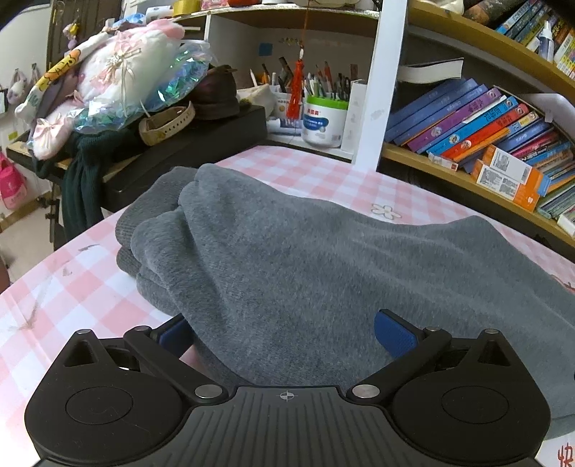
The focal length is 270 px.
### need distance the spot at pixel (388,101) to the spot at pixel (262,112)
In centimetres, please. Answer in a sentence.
The distance of the spot at pixel (388,101) from the spot at pixel (262,112) is about 23.8 centimetres.

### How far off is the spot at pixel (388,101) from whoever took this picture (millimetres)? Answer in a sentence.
The z-distance from the camera to the spot at pixel (388,101) is 356 millimetres.

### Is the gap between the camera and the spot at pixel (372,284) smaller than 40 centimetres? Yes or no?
yes

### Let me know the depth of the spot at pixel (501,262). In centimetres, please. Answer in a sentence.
The spot at pixel (501,262) appears at a camera distance of 20.3 centimetres.

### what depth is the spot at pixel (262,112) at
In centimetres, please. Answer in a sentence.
The distance from the camera to the spot at pixel (262,112) is 47.0 centimetres.

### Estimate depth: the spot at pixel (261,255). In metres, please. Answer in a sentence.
In this image, the depth of the spot at pixel (261,255) is roughly 0.150 metres.

